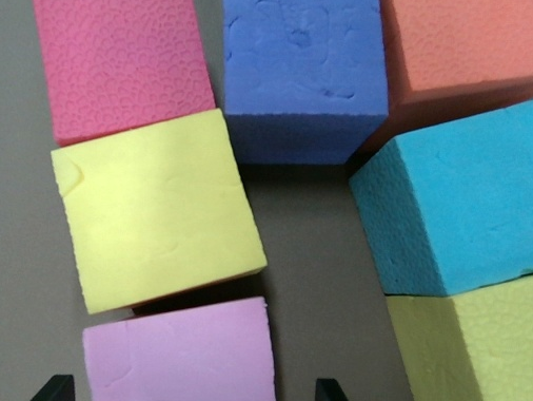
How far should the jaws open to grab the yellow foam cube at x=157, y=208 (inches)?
Around 2.4 in.
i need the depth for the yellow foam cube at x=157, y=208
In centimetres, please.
Around 14.2 cm.
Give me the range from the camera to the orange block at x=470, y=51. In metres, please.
Around 0.144 m.
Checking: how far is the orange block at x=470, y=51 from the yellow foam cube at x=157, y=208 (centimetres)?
Around 12.4 cm.
